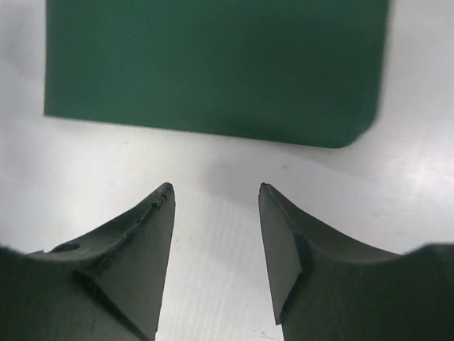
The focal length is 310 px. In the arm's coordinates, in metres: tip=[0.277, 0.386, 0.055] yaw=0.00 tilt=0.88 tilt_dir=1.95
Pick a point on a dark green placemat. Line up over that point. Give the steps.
Dark green placemat: pixel (260, 50)
Where the gripper would land: (242, 180)
Offset right in the image: about 0.011 m
Offset up in the image: about 0.073 m
Image right, in the arm's axes = (cos(yaw), sin(yaw)) = (cos(0.00), sin(0.00)) = (1.000, 0.000)
Image up, in the arm's axes = (-sin(yaw), cos(yaw)) = (0.000, 1.000)
Move = offset right * image right + offset up * image up = 0.011 * (1.000, 0.000) + 0.073 * (0.000, 1.000) = (0.011, 0.073) m
Goal = tip + move = (0.277, 0.386) + (0.011, 0.073) = (0.288, 0.459) m
Length of the move = sqrt(0.011^2 + 0.073^2) = 0.074 m
Already lined up (within 0.02 m)? 0.074 >= 0.02, so no
